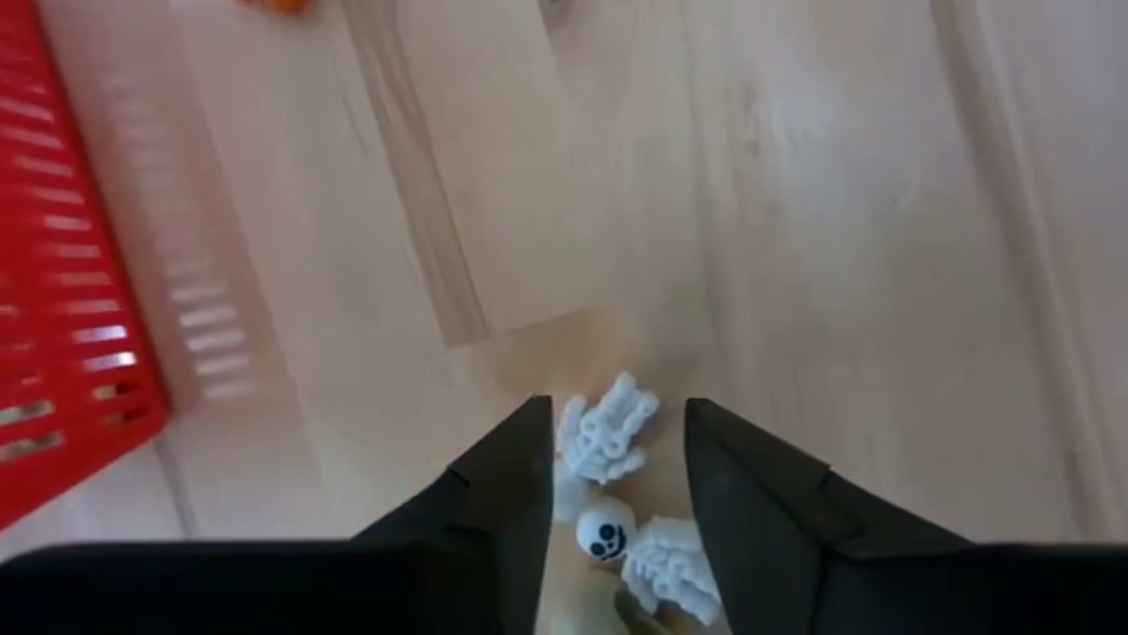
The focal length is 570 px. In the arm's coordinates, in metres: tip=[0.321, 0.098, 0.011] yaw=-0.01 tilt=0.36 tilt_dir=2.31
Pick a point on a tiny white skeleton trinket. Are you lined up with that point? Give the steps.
Tiny white skeleton trinket: at (608, 463)
Spot straight below the gripper: (632, 405)
Error right in the picture ≈ -0.005 m
Error up in the picture ≈ -0.013 m
Picture right, in the arm's axes = (cos(yaw), sin(yaw)) = (cos(-0.01), sin(-0.01)) = (1.000, -0.010)
Picture up, in the arm's axes = (-sin(yaw), cos(yaw)) = (0.010, 1.000)
Move = error right · picture right + error up · picture up = -0.005 · (1.000, -0.010) + (-0.013) · (0.010, 1.000) = (-0.005, -0.013) m
Goal = tip + move = (0.321, 0.098) + (-0.005, -0.013) = (0.316, 0.085) m
Length of the move = √((-0.005)² + (-0.013)²) = 0.014 m
Lined up (within 0.02 m)? 0.014 < 0.02, so yes
